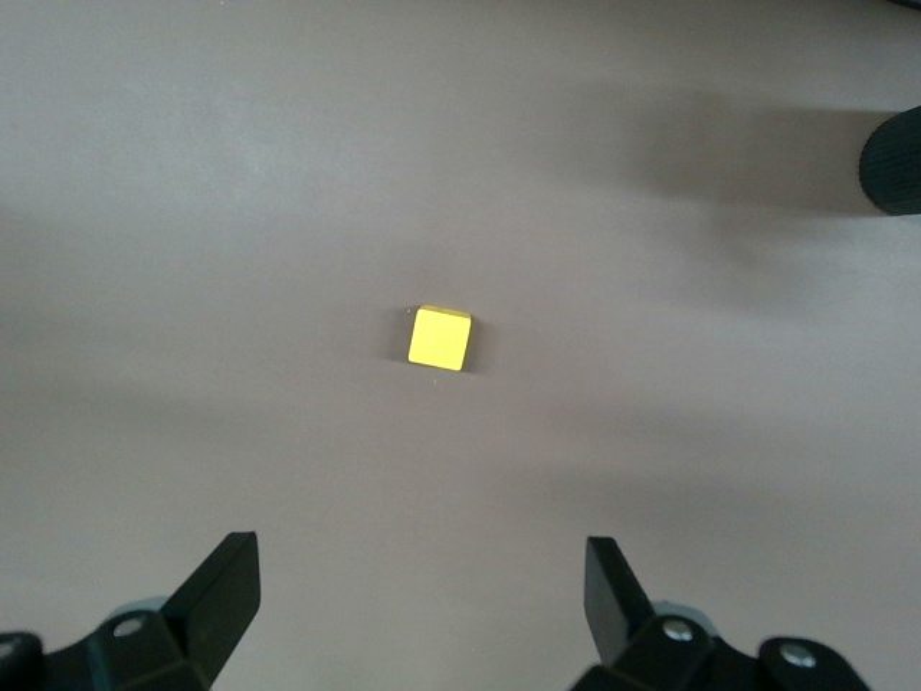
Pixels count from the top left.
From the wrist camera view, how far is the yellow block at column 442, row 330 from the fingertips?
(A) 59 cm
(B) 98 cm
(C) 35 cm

C

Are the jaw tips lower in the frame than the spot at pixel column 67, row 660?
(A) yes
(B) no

B

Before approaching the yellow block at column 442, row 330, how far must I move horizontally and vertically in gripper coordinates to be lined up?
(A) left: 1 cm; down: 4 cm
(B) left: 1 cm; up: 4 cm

B

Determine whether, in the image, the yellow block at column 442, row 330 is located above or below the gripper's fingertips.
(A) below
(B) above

B

